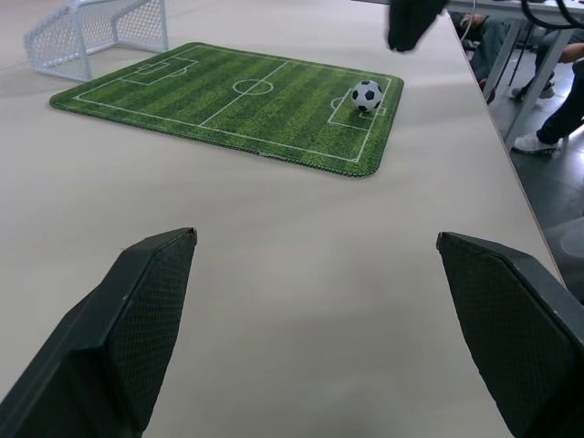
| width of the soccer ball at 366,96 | 2cm |
